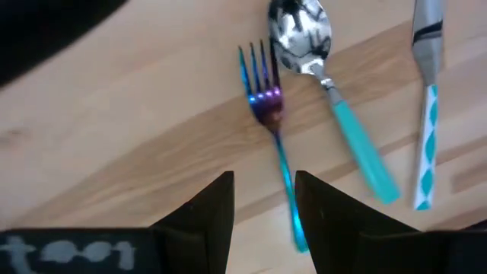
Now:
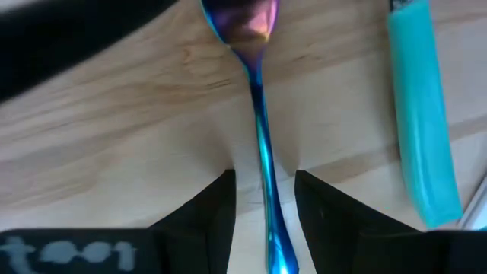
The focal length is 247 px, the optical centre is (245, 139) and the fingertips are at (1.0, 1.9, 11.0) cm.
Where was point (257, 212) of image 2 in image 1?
[282, 205]
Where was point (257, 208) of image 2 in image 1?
[281, 203]
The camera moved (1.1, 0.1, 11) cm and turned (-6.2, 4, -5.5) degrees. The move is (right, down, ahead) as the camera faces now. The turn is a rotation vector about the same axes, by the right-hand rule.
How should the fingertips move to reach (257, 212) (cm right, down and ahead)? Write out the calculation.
Same point in image 1: (282, 205)
Lens distortion: small
With the camera's turn undone = (282, 205) rotated by (6.2, -4, 5.5) degrees = (259, 179)
Disparity in y = 179 - 212 = -33 px
Pixels from centre = 179 - 139 = 40 px
Depth = (focal length * move down - pixels from centre * move ahead) / disparity = (247 * 0.1 - 40 * 11) / (-33) = (24.7 - 440) / (-33) = -415.3 / (-33) = 12.6 cm
Right of the camera = (x - centre x) * depth / focal length = (257 - 245) * 12.6 / 247 = 0.6 cm
Down from the camera = (y - centre y) * depth / focal length = (212 - 139) * 12.6 / 247 = 3.7 cm
From the fingertips = (right, down, depth) - fingertips = (0.6, 3.7, 12.6) - (1.0, 1.9, 11.0) = (-0.4, 1.8, 1.6) cm
Is that point where the fingertips would close? no
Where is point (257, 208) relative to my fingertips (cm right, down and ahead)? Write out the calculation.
Same point in image 1: (281, 203)
Lens distortion: small
With the camera's turn undone = (281, 203) rotated by (6.2, -4, 5.5) degrees = (258, 177)
Disparity in y = 177 - 208 = -31 px
Pixels from centre = 177 - 139 = 38 px
Depth = (focal length * move down - pixels from centre * move ahead) / disparity = (247 * 0.1 - 38 * 11) / (-31) = (24.7 - 418) / (-31) = -393.3 / (-31) = 12.7 cm
Right of the camera = (x - centre x) * depth / focal length = (257 - 245) * 12.7 / 247 = 0.6 cm
Down from the camera = (y - centre y) * depth / focal length = (208 - 139) * 12.7 / 247 = 3.5 cm
From the fingertips = (right, down, depth) - fingertips = (0.6, 3.5, 12.7) - (1.0, 1.9, 11.0) = (-0.4, 1.6, 1.7) cm
Is that point where the fingertips would close? no
